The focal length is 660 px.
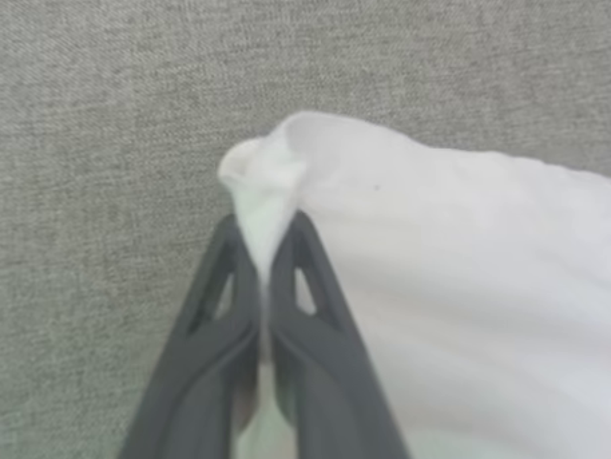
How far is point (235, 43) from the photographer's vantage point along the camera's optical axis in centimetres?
16.9

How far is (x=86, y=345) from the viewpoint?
0.154m

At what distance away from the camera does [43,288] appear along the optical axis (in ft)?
0.509

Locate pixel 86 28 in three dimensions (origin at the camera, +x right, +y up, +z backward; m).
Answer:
(-0.057, 0.053, -0.167)

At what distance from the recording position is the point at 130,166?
0.161 metres

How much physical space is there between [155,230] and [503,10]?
112mm

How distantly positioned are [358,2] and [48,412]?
129mm

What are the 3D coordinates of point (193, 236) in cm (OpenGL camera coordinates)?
(-2.7, -0.1, -16.0)

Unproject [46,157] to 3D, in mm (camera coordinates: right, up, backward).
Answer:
(-64, 18, -160)

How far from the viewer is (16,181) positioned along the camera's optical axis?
0.158 m

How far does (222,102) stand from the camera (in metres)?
0.166

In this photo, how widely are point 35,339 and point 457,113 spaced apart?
119 millimetres

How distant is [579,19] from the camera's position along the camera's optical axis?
0.589 ft

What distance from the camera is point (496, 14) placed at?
0.177m

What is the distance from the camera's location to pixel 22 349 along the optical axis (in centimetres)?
15.3

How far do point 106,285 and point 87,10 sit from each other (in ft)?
0.239

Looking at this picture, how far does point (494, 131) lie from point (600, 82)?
3.5cm
